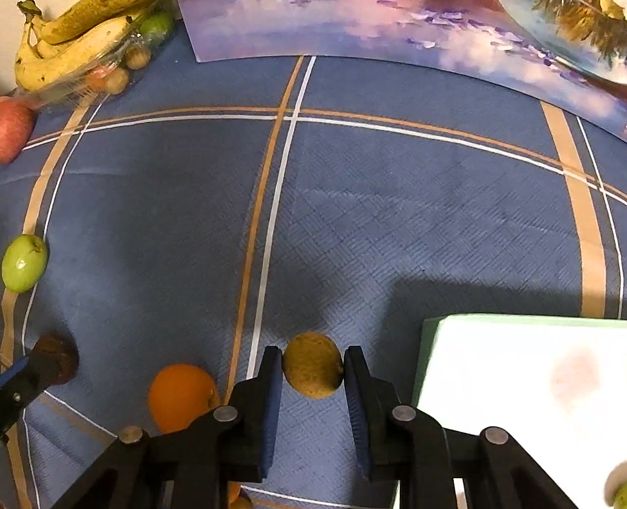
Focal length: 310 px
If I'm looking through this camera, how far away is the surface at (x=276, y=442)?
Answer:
Roughly 5.5 inches from the viewpoint.
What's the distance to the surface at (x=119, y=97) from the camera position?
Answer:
Close to 8.6 inches.
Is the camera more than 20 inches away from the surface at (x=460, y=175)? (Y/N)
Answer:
N.
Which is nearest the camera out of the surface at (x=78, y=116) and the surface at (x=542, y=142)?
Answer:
The surface at (x=542, y=142), I think.
